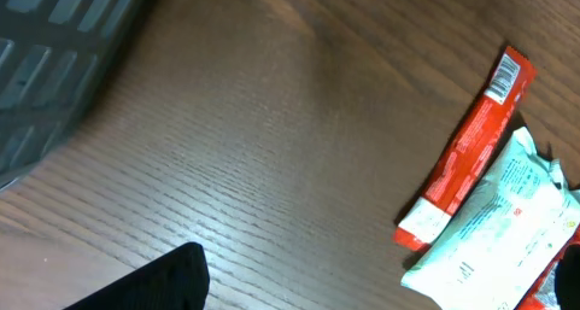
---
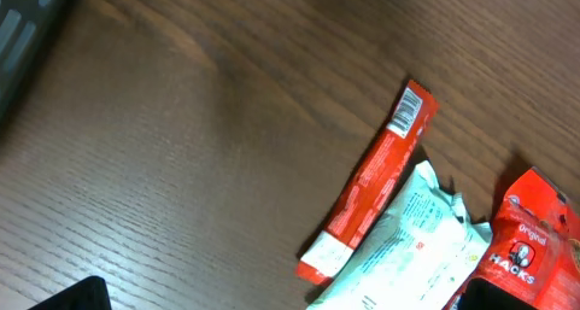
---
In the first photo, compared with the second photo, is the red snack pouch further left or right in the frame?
right
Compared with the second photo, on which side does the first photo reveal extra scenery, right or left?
left
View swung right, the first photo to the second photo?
yes
